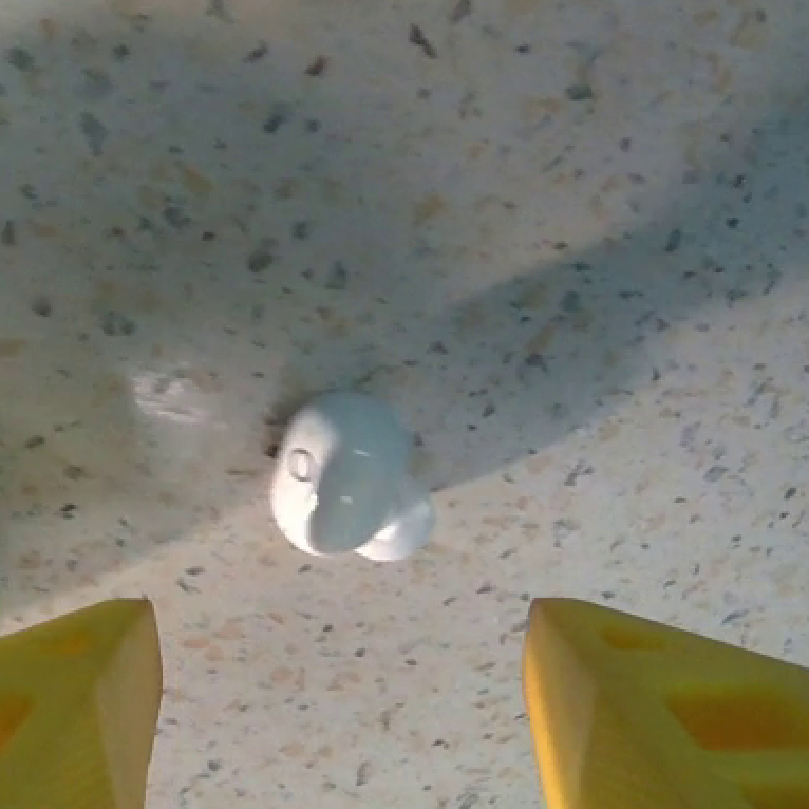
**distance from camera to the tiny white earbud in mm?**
101 millimeters

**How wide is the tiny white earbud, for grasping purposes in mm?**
19 millimeters

